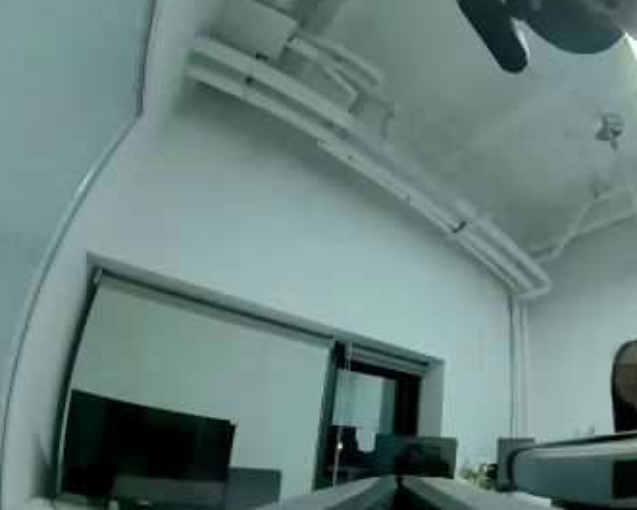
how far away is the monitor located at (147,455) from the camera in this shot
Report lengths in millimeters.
942 mm.
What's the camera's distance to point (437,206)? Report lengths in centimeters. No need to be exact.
218 cm.
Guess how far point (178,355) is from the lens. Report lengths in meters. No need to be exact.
1.45 m.
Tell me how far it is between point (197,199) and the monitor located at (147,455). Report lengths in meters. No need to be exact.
1.28 m.
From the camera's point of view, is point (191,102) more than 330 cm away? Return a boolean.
False
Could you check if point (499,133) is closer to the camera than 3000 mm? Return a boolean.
True
